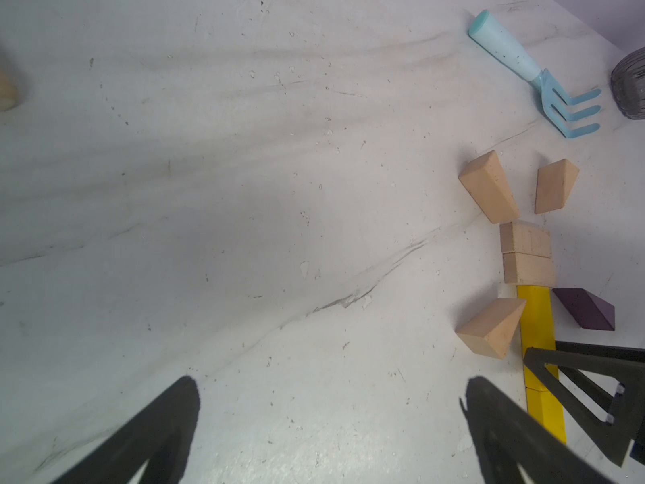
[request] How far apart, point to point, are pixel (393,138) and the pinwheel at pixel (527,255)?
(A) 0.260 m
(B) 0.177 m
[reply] B
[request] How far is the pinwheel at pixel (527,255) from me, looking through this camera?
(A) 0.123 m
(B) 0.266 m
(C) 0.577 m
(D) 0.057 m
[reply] B
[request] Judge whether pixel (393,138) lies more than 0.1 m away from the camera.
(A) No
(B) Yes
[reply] B
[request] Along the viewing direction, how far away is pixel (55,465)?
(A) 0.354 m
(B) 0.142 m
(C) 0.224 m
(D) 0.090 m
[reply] B
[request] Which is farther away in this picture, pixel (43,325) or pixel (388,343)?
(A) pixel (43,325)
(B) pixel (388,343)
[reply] B
